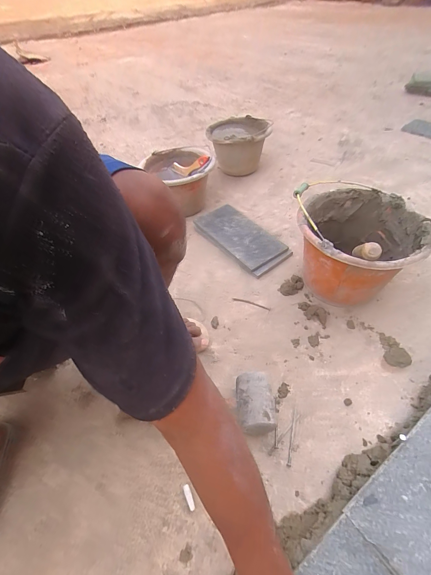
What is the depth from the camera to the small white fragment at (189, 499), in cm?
46.6
